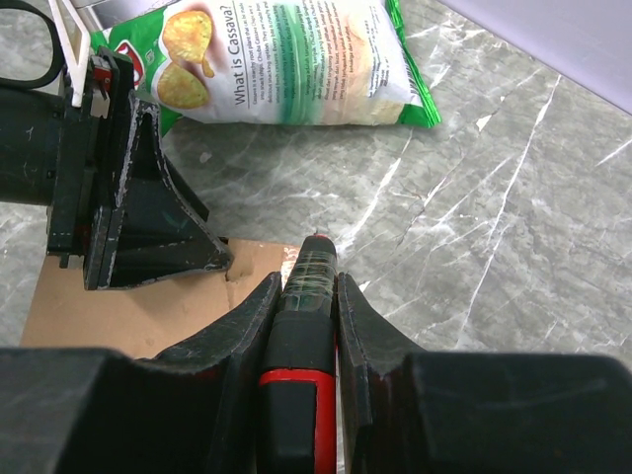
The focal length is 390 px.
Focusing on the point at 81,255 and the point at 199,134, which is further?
the point at 199,134

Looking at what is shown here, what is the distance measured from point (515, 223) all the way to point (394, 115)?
0.456ft

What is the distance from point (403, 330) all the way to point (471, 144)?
177 mm

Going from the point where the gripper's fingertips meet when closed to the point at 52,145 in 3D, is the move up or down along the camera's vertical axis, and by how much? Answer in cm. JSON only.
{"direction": "up", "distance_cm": 6.0}

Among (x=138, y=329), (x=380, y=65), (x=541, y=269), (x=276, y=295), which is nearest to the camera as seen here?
(x=276, y=295)

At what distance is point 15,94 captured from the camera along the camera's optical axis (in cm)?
17.5

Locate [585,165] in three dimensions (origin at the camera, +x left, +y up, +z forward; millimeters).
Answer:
(-234, 62, 344)

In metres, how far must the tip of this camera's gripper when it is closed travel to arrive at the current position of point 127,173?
0.10

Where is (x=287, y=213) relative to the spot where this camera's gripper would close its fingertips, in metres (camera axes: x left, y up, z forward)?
(0.025, 0.036, 0.182)

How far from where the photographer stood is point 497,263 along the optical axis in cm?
32.1

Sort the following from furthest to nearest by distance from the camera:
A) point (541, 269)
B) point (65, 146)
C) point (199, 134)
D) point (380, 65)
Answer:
point (199, 134) → point (541, 269) → point (380, 65) → point (65, 146)

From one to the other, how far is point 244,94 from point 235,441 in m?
0.25

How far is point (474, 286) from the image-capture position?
1.038 ft

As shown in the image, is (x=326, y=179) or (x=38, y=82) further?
(x=326, y=179)

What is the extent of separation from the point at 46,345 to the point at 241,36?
0.24 m

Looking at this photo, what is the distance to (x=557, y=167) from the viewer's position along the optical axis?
1.127 ft

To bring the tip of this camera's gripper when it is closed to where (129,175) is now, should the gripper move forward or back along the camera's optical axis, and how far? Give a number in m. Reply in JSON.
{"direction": "forward", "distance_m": 0.028}

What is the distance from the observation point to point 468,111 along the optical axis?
1.172ft

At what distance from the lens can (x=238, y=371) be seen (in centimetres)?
7.1

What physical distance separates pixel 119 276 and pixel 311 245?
11.5cm

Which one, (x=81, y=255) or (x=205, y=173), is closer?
(x=81, y=255)

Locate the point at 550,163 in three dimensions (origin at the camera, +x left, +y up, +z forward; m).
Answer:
(-0.203, 0.064, 0.345)

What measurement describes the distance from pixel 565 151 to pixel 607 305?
0.452 feet

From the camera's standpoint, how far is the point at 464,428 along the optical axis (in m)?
0.03

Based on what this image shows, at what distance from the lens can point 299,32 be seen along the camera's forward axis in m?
0.27

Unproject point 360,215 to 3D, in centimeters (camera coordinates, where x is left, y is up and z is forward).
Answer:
(-3.2, 1.6, 33.1)

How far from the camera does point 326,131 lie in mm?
351
